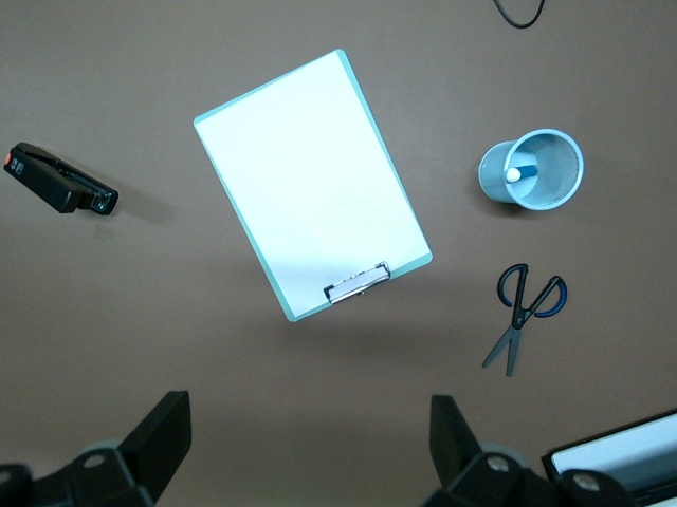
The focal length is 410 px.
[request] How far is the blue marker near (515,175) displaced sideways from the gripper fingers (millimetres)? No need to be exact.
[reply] Right by 201mm
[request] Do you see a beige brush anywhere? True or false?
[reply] False
